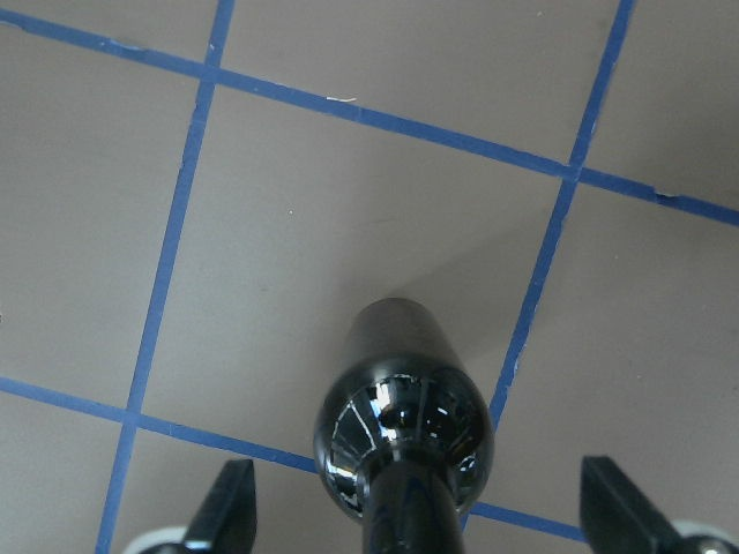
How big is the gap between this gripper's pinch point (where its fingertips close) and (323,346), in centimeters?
20.9

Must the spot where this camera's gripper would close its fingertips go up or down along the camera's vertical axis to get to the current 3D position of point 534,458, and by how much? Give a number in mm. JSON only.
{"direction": "down", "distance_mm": 69}

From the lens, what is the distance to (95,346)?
1.202 feet

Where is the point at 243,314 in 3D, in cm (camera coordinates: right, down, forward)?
(-8.9, 2.6, 36.2)

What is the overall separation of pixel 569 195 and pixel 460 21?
0.13 metres

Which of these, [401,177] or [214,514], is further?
[401,177]

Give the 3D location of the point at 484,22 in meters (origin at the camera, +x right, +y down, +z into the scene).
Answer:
(0.069, -0.159, 0.334)

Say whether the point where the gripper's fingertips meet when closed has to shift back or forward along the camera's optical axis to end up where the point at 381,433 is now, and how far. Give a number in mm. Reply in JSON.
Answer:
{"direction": "forward", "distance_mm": 35}

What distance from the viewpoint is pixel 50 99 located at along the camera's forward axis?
0.34 meters

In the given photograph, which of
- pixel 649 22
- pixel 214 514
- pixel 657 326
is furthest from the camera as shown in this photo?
pixel 657 326

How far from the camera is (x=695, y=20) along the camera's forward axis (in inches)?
13.06

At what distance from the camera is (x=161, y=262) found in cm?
35.8

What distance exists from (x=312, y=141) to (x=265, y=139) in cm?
3.1

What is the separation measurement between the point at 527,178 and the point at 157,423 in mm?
302

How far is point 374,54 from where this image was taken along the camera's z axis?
338 mm

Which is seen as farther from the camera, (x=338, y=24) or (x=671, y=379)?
(x=671, y=379)

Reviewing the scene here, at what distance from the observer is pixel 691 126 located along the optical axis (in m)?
0.34

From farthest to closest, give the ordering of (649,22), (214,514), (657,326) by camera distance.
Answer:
(657,326), (649,22), (214,514)

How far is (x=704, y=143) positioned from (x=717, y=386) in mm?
163

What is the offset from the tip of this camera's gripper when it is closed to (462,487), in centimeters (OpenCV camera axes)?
(2.1, 2.1, 4.1)

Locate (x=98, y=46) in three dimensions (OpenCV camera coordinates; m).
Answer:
(-0.176, -0.147, 0.340)

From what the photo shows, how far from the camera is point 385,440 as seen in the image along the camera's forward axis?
0.636 ft

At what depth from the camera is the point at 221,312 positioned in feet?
1.19

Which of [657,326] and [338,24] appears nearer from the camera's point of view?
[338,24]

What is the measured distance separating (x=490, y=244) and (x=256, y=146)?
0.17 m

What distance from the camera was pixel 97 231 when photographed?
356 millimetres

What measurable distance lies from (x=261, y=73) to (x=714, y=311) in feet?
1.10
